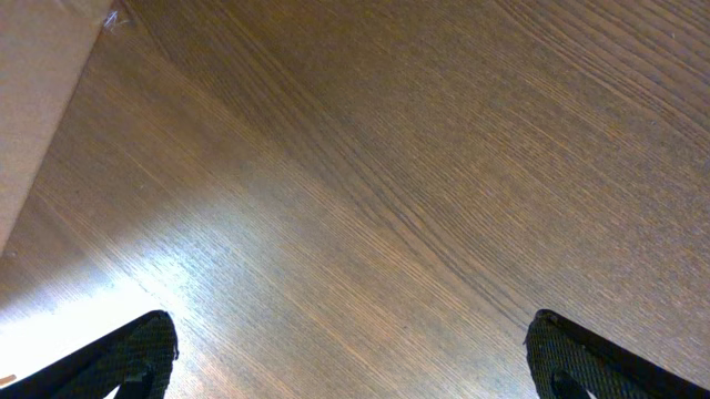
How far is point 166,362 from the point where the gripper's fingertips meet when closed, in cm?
4.8

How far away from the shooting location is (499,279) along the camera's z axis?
0.26 m

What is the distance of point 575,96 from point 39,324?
1.824 ft

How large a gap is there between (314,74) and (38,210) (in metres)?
0.33

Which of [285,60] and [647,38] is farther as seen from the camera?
[285,60]

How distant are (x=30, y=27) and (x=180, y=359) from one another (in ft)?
1.07

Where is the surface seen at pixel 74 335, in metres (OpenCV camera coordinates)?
(-0.301, 0.144, 0.380)

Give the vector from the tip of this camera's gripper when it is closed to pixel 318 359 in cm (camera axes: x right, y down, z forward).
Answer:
(-3.2, 10.3, 21.4)

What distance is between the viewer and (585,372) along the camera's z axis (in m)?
0.07

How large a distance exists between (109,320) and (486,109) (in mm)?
407

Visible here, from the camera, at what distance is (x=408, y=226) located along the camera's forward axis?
0.28 meters

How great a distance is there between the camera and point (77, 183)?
1.153ft

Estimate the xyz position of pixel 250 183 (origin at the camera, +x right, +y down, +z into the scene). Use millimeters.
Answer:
(-90, -14, 304)

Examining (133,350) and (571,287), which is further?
(571,287)

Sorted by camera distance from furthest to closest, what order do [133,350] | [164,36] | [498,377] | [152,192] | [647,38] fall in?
[152,192] > [164,36] > [498,377] > [647,38] > [133,350]

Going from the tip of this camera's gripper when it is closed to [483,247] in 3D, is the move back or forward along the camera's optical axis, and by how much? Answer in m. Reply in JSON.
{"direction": "forward", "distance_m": 0.168}

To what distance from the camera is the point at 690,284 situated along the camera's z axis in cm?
23.4

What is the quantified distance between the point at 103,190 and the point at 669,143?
0.46 m

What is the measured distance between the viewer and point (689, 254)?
23.2 cm

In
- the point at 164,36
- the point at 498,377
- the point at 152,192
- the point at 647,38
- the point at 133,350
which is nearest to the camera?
the point at 133,350

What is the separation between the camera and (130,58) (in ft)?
1.04

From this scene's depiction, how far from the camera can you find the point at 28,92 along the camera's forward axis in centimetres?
32.9

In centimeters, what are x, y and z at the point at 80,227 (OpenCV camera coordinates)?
(-27.8, 2.7, 35.8)

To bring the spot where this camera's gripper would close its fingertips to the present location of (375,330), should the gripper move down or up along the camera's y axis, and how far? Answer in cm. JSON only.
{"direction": "down", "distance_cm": 7.2}

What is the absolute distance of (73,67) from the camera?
331 mm

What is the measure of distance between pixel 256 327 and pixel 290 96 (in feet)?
0.66
